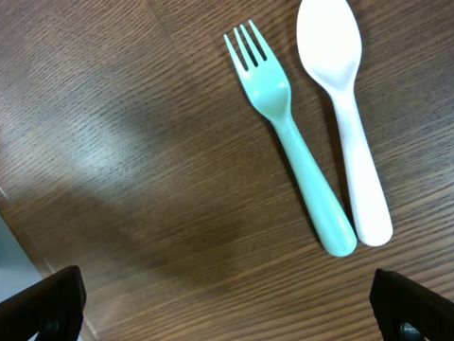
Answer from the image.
### To line up the gripper with the white spoon at pixel <329, 44>, which way, left or right, should the white spoon at pixel <329, 44> be moved in the camera's view?
Left

### In a horizontally flipped print of this photo, which half, right or left, should you tell a friend to check for the white spoon at pixel <329, 44>?
Left

